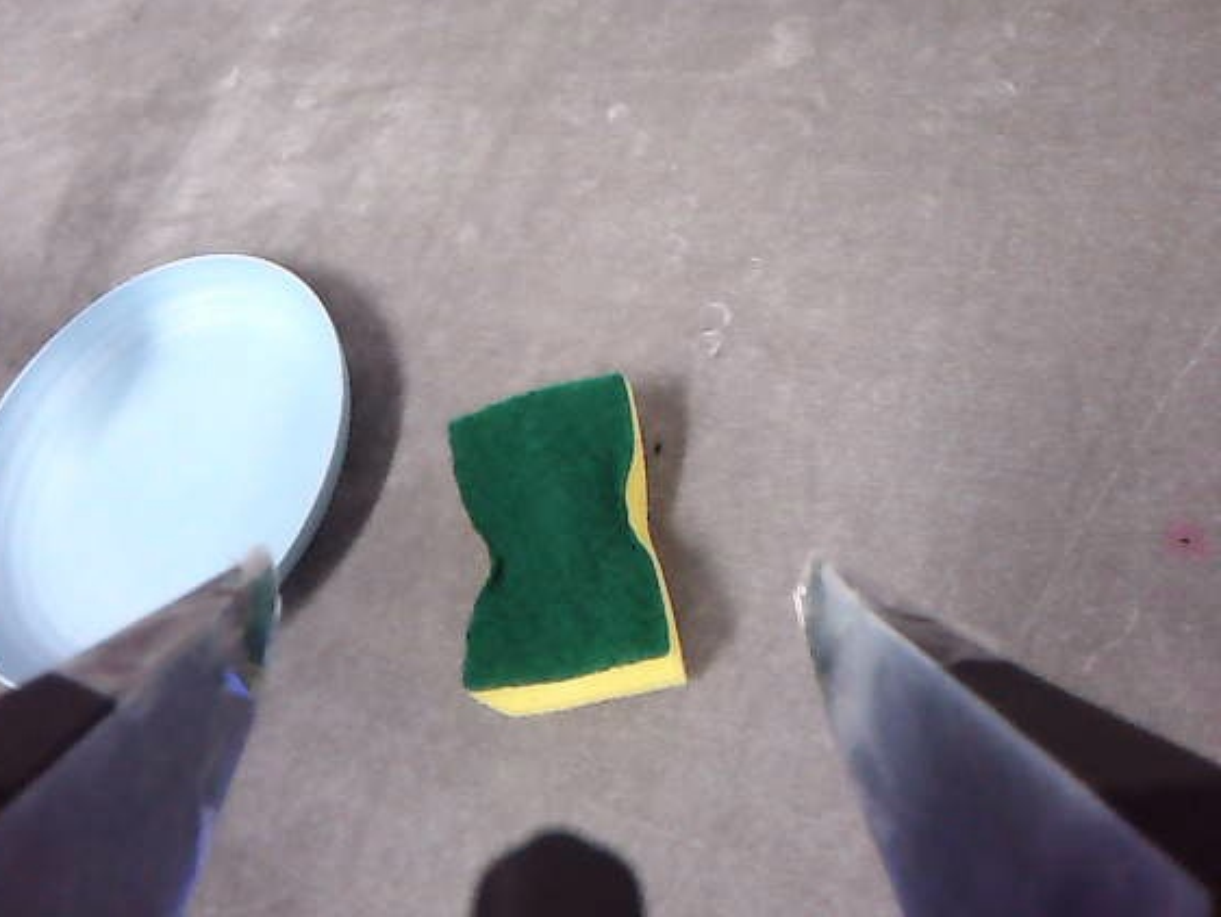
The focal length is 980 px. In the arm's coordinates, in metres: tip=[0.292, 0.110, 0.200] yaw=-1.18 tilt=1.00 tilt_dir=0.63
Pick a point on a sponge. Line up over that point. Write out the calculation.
Sponge: pixel (559, 539)
Going straight down, the gripper lands at: (760, 830)
Offset right in the picture ≈ -0.047 m
Offset up in the picture ≈ 0.080 m
Picture right, in the arm's axes = (cos(yaw), sin(yaw)) = (cos(-1.18), sin(-1.18)) = (0.381, -0.925)
Picture up, in the arm's axes = (-sin(yaw), cos(yaw)) = (0.925, 0.381)
Move = offset right · picture right + offset up · picture up = -0.047 · (0.381, -0.925) + 0.080 · (0.925, 0.381) = (0.056, 0.074) m
Goal = tip + move = (0.292, 0.110) + (0.056, 0.074) = (0.348, 0.184) m
Length of the move = √(0.056² + 0.074²) = 0.093 m
Already lined up (within 0.02 m)? 0.093 ≥ 0.02, so no
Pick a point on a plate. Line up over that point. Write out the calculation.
Plate: pixel (133, 459)
Going straight down, the gripper lands at: (760, 830)
Offset right in the picture ≈ -0.256 m
Offset up in the picture ≈ 0.163 m
Picture right, in the arm's axes = (cos(yaw), sin(yaw)) = (cos(-1.18), sin(-1.18)) = (0.381, -0.925)
Picture up, in the arm's axes = (-sin(yaw), cos(yaw)) = (0.925, 0.381)
Move = offset right · picture right + offset up · picture up = -0.256 · (0.381, -0.925) + 0.163 · (0.925, 0.381) = (0.053, 0.299) m
Goal = tip + move = (0.292, 0.110) + (0.053, 0.299) = (0.345, 0.409) m
Length of the move = √(0.053² + 0.299²) = 0.304 m
Already lined up (within 0.02 m)? 0.304 ≥ 0.02, so no
